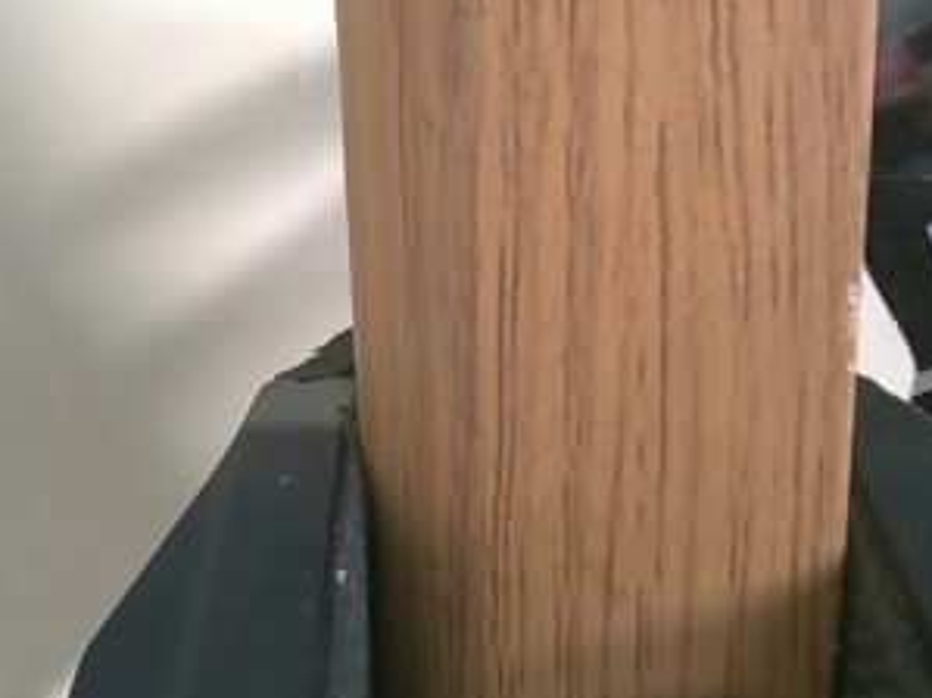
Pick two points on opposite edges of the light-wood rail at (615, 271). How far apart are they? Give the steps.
Real size ≈ 2.9 cm
Edge pixels: (353, 271), (855, 271)
Apparent size = 855 - 353 = 502 px
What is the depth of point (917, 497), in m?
0.07
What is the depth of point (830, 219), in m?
0.07
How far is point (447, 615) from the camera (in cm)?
6.9
